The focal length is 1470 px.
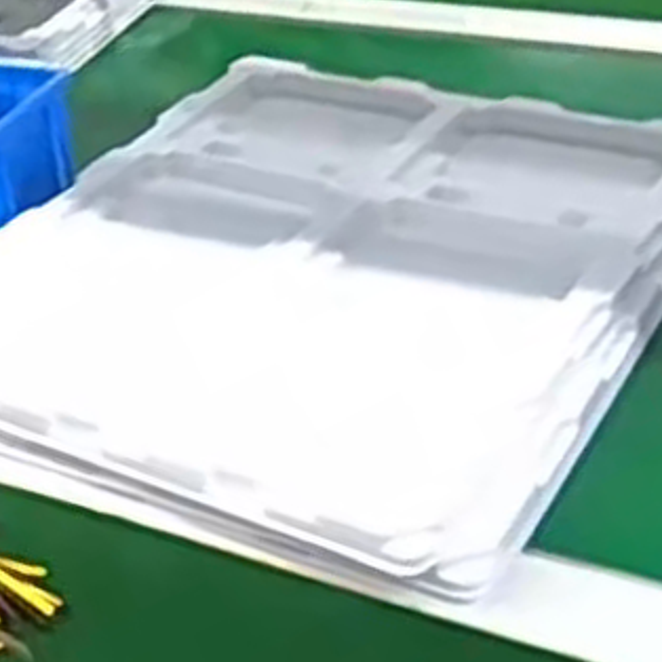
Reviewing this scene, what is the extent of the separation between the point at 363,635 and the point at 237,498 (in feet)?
0.221

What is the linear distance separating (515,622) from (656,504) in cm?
12.8

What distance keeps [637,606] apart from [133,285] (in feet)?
0.855

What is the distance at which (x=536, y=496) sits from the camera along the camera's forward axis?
0.540 metres

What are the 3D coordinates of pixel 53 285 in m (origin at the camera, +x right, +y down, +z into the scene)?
(-0.123, -0.020, 0.646)

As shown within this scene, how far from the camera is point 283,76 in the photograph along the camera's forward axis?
0.810 meters

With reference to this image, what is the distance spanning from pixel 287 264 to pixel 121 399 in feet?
0.384

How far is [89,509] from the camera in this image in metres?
0.553

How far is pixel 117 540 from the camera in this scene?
53.7 centimetres

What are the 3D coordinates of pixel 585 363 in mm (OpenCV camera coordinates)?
(99, 13, 589)

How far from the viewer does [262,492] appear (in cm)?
53.2

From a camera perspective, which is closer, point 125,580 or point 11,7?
point 125,580

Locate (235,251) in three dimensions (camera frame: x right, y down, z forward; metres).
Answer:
(-0.044, -0.036, 0.666)

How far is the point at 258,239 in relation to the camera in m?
0.674

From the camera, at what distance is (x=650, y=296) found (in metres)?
0.635

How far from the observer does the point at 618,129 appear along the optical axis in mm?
731

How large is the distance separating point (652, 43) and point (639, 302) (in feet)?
1.013

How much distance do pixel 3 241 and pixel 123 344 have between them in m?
0.114

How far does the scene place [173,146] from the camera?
0.751 m
